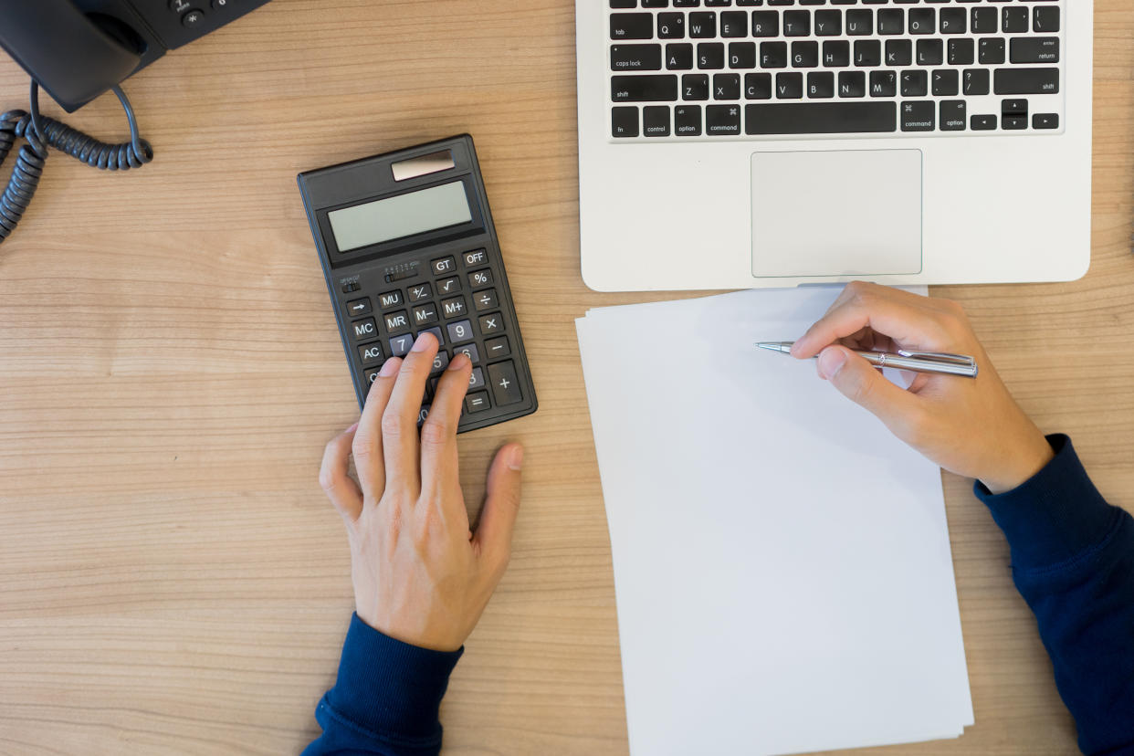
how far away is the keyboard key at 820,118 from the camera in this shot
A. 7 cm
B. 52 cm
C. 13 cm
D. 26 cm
B. 52 cm
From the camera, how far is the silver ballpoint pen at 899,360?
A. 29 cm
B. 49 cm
B. 49 cm
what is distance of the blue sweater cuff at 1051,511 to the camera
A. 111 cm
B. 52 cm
B. 52 cm
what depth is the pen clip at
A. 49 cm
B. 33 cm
A. 49 cm
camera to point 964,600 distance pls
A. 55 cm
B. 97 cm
A. 55 cm
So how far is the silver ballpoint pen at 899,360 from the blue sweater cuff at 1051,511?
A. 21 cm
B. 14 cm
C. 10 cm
B. 14 cm
